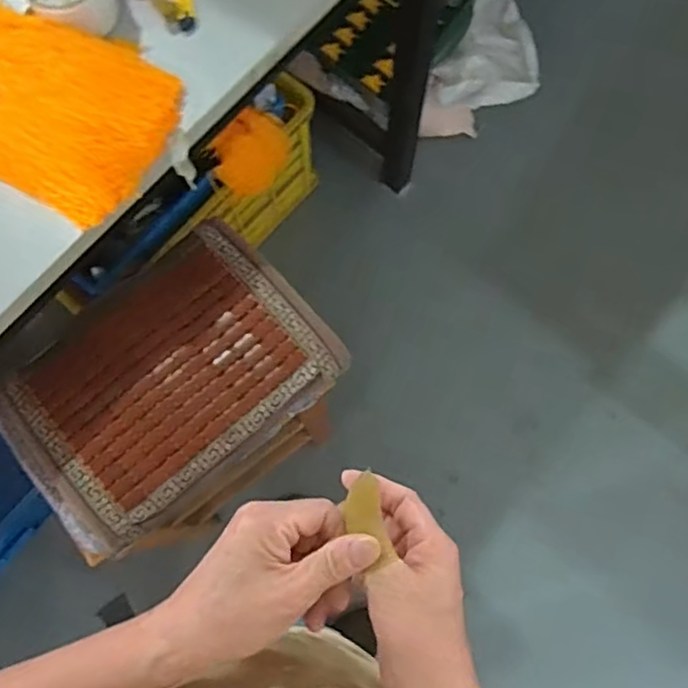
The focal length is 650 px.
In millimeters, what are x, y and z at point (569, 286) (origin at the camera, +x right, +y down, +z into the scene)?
(467, -118, 1344)

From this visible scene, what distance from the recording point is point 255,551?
356 millimetres

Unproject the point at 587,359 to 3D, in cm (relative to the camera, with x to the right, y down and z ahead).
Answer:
(51.1, 3.5, 135.9)

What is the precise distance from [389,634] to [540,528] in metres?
1.102

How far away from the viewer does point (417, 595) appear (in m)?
0.362

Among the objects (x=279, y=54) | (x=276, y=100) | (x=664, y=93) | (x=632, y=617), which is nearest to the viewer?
(x=279, y=54)

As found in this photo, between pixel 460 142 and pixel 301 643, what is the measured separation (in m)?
1.293

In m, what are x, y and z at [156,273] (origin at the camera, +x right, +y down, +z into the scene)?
(-0.226, -0.084, 0.789)

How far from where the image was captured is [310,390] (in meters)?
0.752

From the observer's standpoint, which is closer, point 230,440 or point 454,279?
point 230,440

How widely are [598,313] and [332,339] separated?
801 millimetres

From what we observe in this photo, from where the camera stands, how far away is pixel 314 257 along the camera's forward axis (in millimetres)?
1542

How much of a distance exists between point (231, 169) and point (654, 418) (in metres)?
0.994

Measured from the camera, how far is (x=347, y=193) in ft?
4.868

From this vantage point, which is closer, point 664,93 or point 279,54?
point 279,54

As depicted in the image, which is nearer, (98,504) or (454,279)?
(98,504)

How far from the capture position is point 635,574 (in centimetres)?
135.1

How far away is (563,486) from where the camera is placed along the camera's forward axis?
1.367 m

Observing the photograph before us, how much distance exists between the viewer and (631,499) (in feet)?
4.487

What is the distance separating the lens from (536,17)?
1.958 m

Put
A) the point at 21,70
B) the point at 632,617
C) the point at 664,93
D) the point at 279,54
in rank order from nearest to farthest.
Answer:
the point at 21,70 < the point at 279,54 < the point at 632,617 < the point at 664,93

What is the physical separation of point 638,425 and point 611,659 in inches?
19.17

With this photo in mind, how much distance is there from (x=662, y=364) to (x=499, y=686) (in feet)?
2.432
